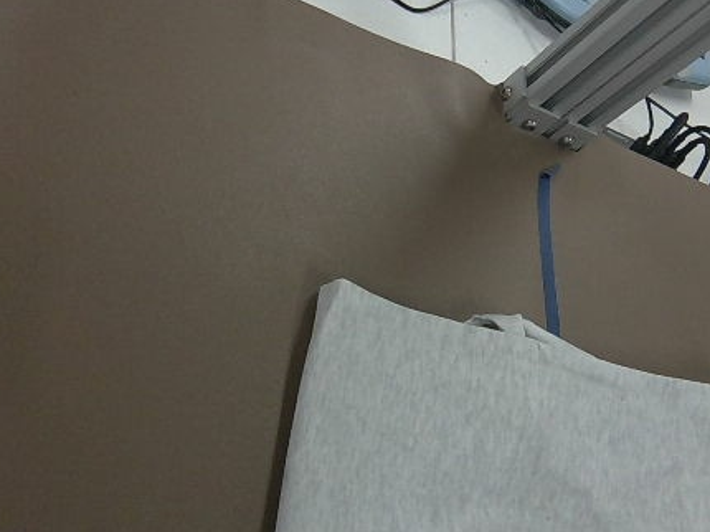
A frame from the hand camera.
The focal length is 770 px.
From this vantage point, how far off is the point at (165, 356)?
Around 0.328 meters
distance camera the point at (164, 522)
Around 0.303 meters
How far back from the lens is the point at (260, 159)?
Around 0.391 meters
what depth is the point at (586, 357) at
Around 0.429 meters
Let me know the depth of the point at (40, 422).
Around 0.296 meters
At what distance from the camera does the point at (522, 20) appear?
Around 0.741 meters
